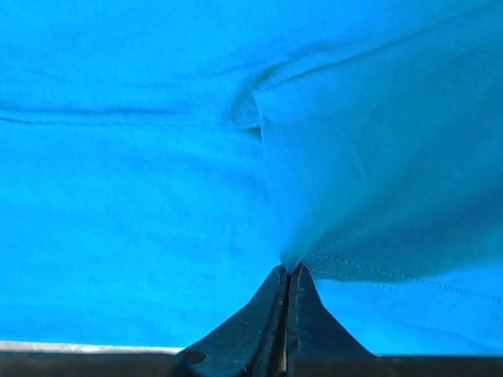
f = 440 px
Operator: For the next grasp on the blue cloth @ x=424, y=130, shift left or shift right?
Robot: Right.
Operator: By how much should the gripper move forward to bring its tips level with the blue cloth @ x=424, y=130? (Unit: mm)
Robot: 15 millimeters.
